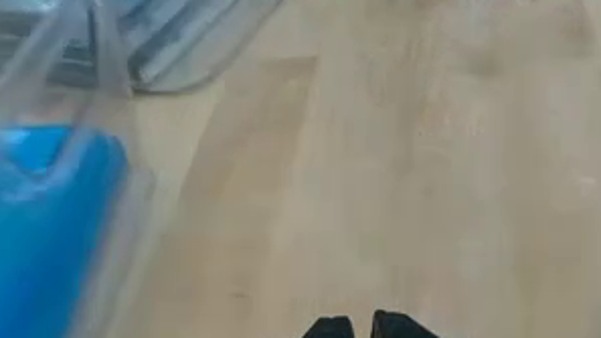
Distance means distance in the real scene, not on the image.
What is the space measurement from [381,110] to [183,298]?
0.136 m

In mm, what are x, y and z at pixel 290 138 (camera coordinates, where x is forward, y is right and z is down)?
(314, -5, -14)

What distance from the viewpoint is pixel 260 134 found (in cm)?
32.0

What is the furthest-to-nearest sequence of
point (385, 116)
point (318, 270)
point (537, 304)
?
1. point (385, 116)
2. point (318, 270)
3. point (537, 304)

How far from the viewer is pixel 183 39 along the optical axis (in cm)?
40.1

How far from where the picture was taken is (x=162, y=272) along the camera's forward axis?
0.846 ft

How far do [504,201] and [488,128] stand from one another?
0.048 m

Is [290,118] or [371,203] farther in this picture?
[290,118]

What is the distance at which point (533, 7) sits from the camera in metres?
0.374

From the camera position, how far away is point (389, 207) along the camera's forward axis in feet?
0.880

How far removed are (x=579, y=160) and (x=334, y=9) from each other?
18.9 centimetres

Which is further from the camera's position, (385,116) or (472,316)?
(385,116)

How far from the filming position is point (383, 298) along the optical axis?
0.762 ft

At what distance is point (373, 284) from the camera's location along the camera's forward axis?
0.781ft

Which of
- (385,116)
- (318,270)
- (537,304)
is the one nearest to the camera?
(537,304)

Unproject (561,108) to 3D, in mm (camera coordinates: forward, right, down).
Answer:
(301, 119, -27)

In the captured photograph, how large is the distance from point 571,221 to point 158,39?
0.835ft

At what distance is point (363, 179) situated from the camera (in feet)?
0.932

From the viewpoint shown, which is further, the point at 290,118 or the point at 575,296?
the point at 290,118

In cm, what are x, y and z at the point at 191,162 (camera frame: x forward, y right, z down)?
(31.1, -5.2, -0.2)

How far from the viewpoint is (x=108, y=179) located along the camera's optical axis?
0.961 feet

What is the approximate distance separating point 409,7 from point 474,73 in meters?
0.082

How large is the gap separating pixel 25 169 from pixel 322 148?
0.424ft
